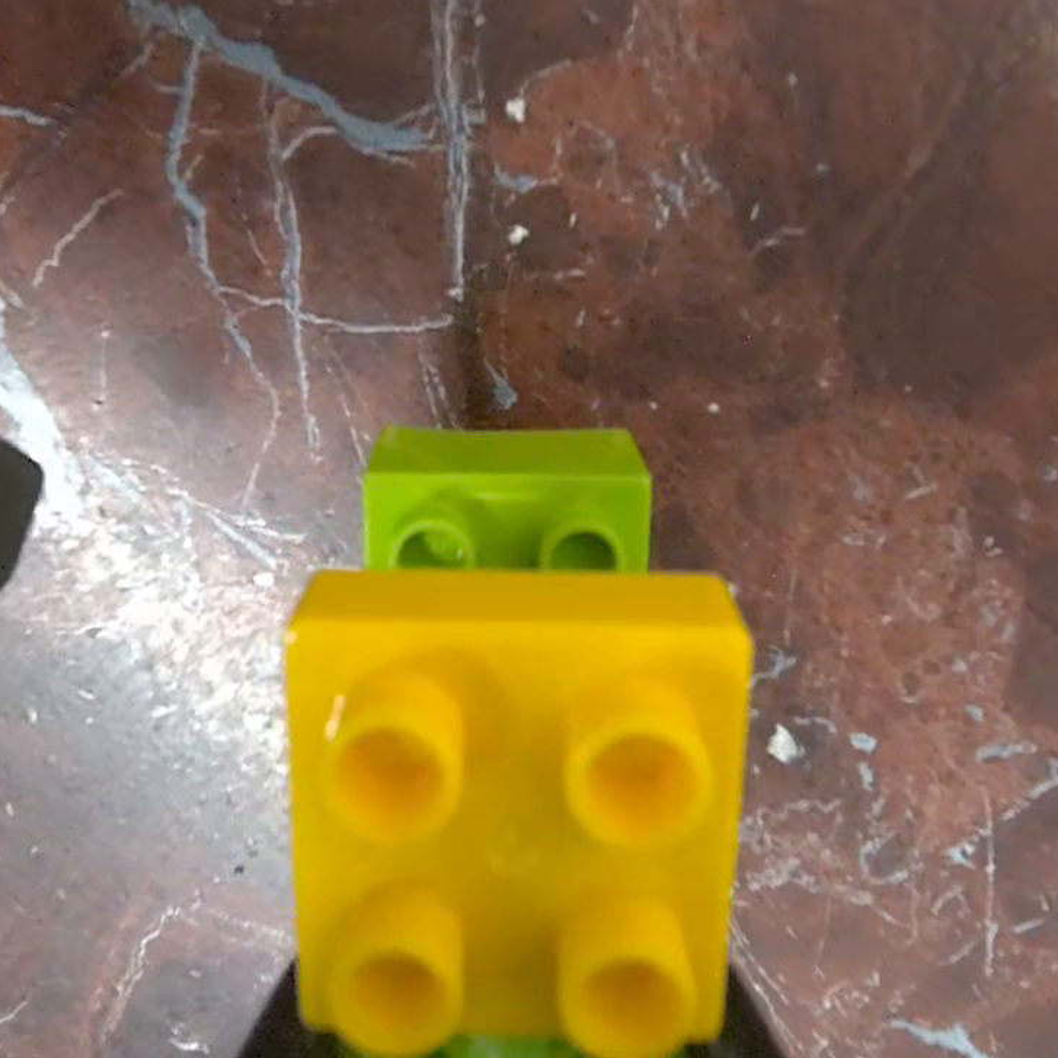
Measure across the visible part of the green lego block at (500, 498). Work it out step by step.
Actual size ≈ 3.1 cm
Endpoints: (364, 498), (649, 500)
Size in pixels = √((649 - 364)² + (500 - 498)²) = 285 px
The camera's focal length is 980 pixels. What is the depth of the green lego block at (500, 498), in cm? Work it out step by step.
Depth = focal length × actual size / size in pixels = 980 × 3.1 / 285 = 10.7 cm
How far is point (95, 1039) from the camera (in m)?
0.172
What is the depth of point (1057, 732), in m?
0.160
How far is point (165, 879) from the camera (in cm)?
16.4
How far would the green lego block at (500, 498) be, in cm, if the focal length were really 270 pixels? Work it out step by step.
Depth = focal length × actual size / size in pixels = 270 × 3.1 / 285 = 2.9 cm
